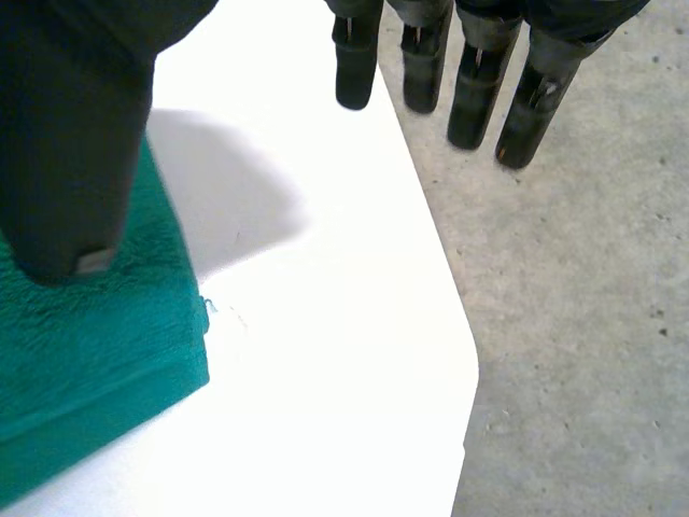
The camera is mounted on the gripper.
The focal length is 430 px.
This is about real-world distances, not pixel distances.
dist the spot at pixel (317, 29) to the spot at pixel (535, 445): 582 mm
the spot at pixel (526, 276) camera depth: 522 mm
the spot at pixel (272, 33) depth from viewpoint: 301 mm
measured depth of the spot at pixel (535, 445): 578 mm
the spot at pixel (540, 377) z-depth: 549 mm
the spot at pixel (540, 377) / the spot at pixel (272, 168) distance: 470 mm
